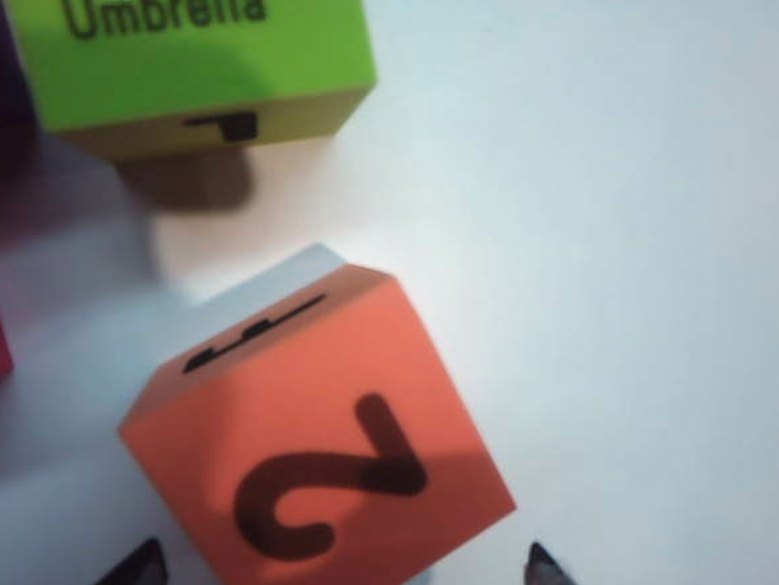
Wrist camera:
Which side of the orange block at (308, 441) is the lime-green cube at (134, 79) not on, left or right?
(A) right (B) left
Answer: (A)
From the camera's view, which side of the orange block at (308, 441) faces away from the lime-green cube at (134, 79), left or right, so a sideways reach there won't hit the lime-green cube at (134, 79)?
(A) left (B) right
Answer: (B)
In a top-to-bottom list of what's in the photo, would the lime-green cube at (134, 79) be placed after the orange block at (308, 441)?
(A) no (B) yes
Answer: (A)
